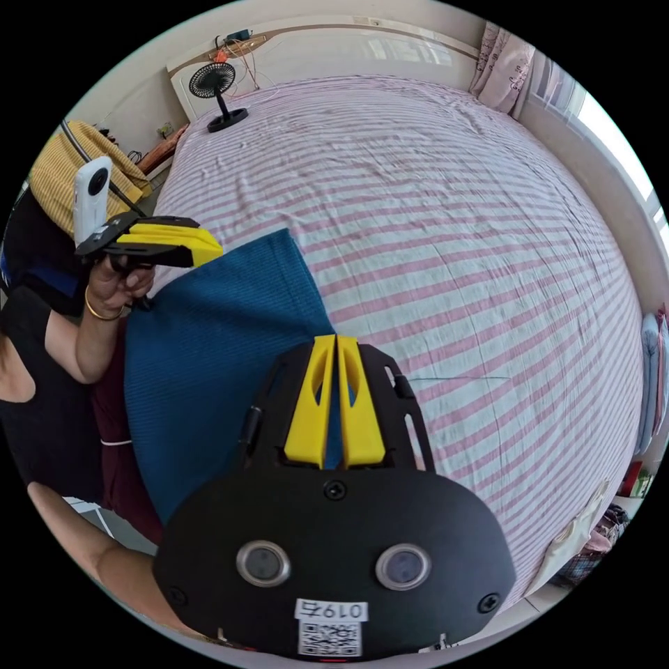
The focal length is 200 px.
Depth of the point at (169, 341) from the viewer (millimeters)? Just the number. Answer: 226
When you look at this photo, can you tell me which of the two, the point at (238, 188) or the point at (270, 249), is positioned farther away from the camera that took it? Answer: point at (238, 188)
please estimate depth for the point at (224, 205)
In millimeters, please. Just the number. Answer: 303
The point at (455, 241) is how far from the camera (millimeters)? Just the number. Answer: 253
